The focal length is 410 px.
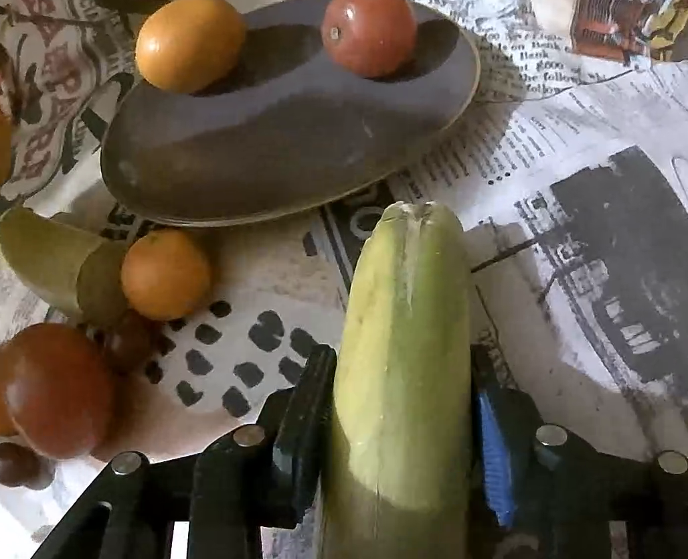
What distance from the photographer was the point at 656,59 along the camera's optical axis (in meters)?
0.180

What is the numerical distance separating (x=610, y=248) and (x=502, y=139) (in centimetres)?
6.5

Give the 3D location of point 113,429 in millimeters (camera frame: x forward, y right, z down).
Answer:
(129, -87, 56)

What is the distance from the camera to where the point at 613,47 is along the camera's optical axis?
186 mm

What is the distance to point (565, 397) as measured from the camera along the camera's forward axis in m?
0.109

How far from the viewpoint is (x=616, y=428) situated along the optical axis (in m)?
0.098

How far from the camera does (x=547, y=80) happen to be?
181 mm

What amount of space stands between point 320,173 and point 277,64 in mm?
101

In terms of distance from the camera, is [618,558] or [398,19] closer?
[618,558]

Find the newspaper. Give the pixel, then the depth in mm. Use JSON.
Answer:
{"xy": [674, 189], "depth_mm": 129}

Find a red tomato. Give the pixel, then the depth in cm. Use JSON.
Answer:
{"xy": [59, 389], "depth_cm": 10.5}

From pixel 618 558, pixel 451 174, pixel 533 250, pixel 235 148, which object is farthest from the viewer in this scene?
pixel 235 148

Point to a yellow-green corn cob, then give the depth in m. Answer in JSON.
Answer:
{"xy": [407, 389], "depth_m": 0.090}

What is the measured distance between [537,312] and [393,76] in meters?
0.132

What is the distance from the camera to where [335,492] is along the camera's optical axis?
0.082 m

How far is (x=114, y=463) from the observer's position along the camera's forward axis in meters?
0.073

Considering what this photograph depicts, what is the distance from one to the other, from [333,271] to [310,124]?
7.7cm

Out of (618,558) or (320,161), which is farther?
(320,161)

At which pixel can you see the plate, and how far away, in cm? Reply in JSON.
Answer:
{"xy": [272, 143], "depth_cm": 17.7}

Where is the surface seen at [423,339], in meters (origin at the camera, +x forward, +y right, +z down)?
(0.098, 0.019, 0.015)

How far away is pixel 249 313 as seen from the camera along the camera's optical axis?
14.2 centimetres
